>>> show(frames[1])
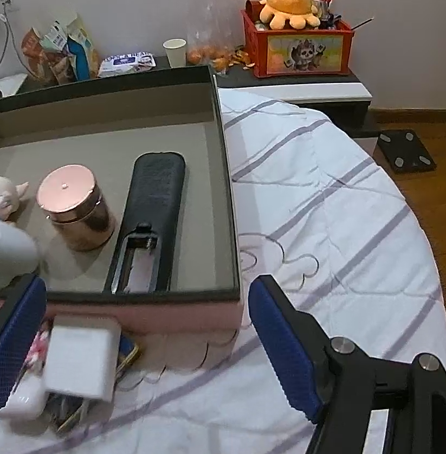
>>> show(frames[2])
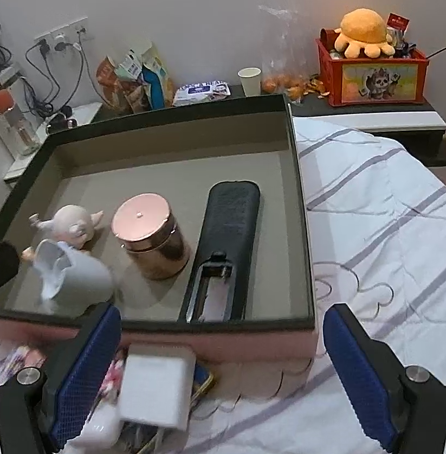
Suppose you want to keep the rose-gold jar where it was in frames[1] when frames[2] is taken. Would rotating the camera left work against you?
yes
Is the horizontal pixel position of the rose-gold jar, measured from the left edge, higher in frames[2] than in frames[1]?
yes
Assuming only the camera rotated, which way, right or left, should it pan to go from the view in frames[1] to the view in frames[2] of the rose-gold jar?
left
